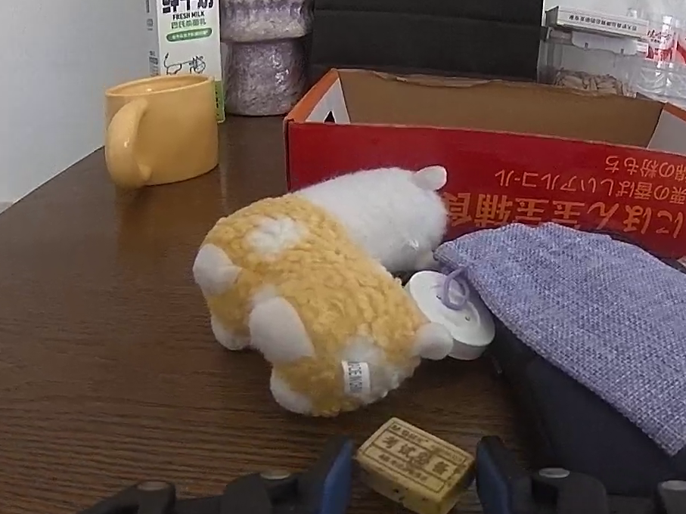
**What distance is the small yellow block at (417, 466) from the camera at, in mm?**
158 millimeters

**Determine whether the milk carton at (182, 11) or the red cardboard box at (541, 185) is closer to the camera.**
The red cardboard box

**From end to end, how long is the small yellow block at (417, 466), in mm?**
33 millimeters

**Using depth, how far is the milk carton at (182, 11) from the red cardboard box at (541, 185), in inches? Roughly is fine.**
17 inches

